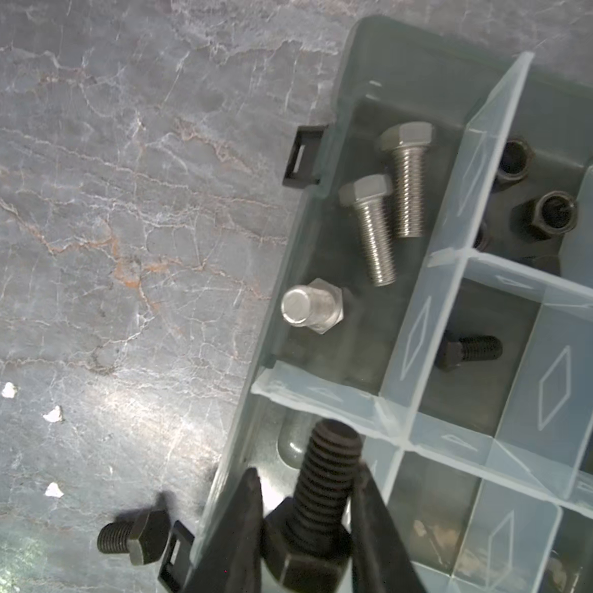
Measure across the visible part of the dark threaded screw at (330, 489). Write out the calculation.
True size ≈ 1.3 cm
Endpoints: (297, 480), (349, 495)
Size in pixels = √((349 - 297)² + (495 - 480)²) = 54 px
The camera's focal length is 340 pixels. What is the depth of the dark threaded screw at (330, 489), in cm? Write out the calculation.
Depth = focal length × true size / size in pixels = 340 × 1.3 / 54 = 8.2 cm
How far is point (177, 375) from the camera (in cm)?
19.2
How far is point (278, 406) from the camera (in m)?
0.188
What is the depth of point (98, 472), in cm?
19.6
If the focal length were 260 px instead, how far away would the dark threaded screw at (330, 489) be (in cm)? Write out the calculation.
Depth = focal length × true size / size in pixels = 260 × 1.3 / 54 = 6.3 cm
